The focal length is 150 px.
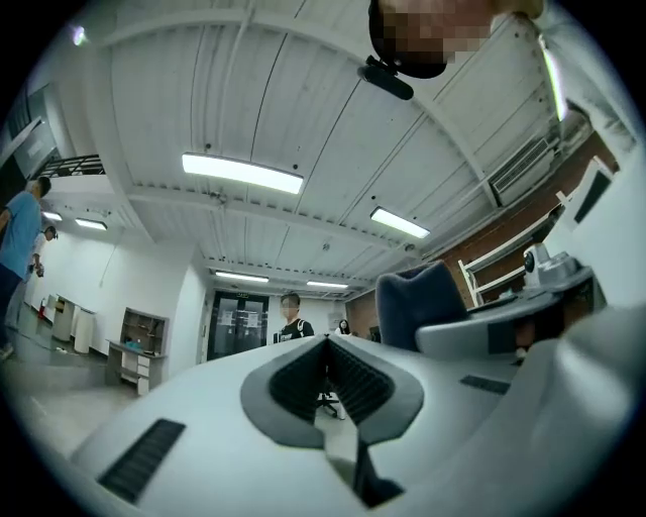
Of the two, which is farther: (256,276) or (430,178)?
(256,276)

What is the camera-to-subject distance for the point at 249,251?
316.6cm

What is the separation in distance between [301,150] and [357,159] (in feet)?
2.172

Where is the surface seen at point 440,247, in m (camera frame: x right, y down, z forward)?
(2.748, -0.220, 2.959)

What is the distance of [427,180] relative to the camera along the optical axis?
178.8 cm

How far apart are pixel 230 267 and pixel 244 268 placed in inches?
14.09

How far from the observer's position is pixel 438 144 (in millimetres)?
1316

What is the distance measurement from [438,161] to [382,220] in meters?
1.152

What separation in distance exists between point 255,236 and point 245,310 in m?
3.008

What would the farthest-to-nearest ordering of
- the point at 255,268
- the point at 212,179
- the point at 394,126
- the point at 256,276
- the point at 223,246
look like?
the point at 255,268 → the point at 256,276 → the point at 223,246 → the point at 212,179 → the point at 394,126

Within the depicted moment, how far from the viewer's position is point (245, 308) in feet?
14.850

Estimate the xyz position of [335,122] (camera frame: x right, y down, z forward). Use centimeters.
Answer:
(14.6, -135.1, 121.8)

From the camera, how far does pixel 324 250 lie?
331.5 cm

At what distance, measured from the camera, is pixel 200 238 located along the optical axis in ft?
8.522

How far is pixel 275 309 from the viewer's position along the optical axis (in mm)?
4668

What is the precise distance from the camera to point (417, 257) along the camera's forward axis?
3342 millimetres
